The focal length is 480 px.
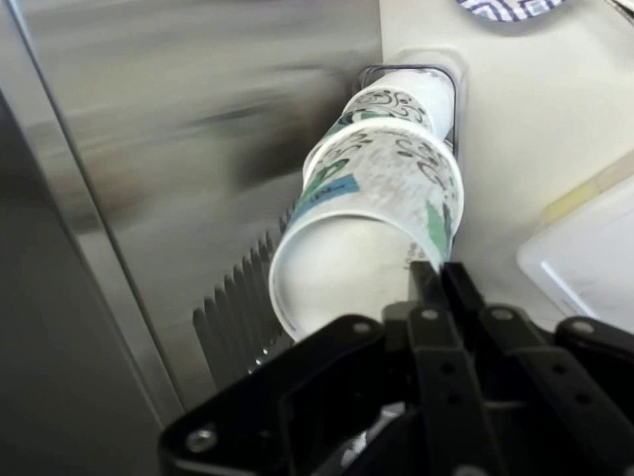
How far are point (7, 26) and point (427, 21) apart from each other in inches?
17.32

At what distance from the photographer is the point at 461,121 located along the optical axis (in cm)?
57.3

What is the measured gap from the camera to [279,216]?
0.402 m

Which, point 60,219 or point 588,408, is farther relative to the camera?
point 60,219

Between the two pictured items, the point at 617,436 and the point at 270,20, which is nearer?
the point at 617,436

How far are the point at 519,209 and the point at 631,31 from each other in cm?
22.5

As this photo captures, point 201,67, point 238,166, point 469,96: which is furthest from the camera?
point 469,96

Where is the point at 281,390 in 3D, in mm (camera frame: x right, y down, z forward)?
(-7, 30, 97)

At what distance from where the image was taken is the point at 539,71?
50.8cm

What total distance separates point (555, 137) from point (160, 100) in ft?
1.468

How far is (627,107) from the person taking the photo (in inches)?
19.32

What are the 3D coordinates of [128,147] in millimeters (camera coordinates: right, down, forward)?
(-96, -46, 254)

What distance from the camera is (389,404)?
126 millimetres

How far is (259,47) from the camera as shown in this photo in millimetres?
350

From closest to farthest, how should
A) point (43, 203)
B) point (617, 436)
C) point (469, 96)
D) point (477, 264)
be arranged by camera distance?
point (617, 436) → point (43, 203) → point (469, 96) → point (477, 264)

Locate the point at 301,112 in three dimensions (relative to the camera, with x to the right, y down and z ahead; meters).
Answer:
(-0.013, -0.107, 0.415)

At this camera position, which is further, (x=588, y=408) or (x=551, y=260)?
(x=551, y=260)

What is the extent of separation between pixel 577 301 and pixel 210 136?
1.366 ft

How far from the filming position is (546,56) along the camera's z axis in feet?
1.631

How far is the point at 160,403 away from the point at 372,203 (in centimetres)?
20.3

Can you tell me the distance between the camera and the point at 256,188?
14.47 inches

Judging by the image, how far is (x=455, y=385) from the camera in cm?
9.1

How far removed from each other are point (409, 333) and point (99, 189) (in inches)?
7.18
